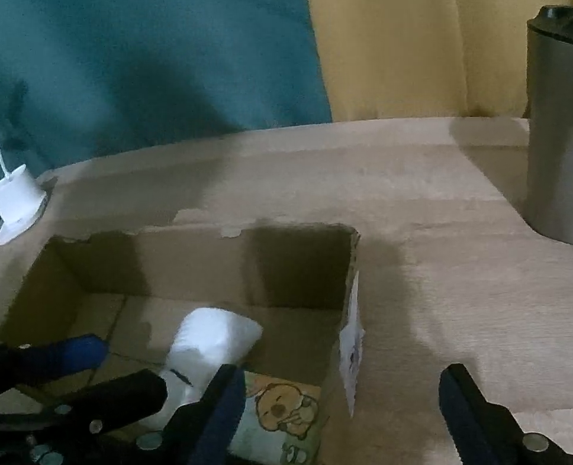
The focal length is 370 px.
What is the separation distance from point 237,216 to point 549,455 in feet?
1.01

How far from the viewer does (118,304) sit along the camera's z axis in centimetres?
27.8

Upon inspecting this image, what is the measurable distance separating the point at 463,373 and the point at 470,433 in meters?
0.02

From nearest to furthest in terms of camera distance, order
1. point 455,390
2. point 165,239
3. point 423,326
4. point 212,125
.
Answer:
point 455,390 → point 423,326 → point 165,239 → point 212,125

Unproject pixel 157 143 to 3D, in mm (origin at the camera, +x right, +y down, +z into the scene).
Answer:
(-201, -139, 529)

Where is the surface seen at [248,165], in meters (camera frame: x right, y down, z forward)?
(-0.043, -0.075, 0.404)

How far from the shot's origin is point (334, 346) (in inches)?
5.24

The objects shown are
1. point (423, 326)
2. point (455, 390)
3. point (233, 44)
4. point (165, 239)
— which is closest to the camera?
point (455, 390)

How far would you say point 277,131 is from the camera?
1.488 ft

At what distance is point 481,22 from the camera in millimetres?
296

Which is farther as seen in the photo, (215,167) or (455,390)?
(215,167)

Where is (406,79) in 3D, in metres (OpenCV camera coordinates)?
(0.128, -0.175, 0.369)

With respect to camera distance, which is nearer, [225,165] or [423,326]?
[423,326]

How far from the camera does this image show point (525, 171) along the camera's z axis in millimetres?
284

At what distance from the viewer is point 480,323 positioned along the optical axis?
0.624 feet

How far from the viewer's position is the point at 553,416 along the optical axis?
0.439ft

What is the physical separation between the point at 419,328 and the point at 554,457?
0.15 metres

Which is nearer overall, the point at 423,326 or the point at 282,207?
the point at 423,326

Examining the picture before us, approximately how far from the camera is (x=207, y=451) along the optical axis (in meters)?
0.08

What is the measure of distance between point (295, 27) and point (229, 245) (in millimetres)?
280

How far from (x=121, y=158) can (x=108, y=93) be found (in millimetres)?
114

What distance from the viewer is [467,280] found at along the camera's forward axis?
0.711ft

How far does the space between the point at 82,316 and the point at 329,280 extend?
22.6 centimetres
